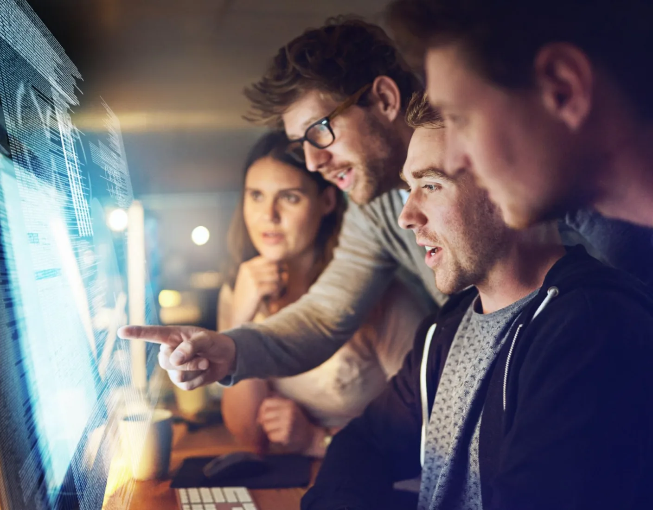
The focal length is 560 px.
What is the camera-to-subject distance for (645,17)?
3.49ft

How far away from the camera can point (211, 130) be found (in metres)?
1.16

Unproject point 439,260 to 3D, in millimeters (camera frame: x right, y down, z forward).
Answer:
(224, 11, 1106)

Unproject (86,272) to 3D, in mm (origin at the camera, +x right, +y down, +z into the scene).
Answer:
(-416, 31, 972)

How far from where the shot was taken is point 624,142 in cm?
106

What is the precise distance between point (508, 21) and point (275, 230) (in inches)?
23.8

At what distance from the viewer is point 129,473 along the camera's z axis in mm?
1097

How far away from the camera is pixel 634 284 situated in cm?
103

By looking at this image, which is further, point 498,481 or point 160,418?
point 160,418

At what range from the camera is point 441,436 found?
1.10m

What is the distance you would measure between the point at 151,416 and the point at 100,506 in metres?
0.20

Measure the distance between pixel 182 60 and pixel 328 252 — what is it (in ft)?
1.64

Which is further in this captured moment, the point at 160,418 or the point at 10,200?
the point at 160,418

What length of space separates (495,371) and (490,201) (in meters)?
0.31

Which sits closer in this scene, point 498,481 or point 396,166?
point 498,481

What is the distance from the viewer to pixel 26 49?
885mm

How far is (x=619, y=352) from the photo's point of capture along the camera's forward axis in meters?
0.97

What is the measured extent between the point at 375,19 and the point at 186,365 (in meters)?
0.80

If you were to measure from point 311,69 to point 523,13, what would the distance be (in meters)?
0.42

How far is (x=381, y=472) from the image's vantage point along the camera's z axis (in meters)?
1.17

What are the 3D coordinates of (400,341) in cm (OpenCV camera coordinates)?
(17, 20, 126)
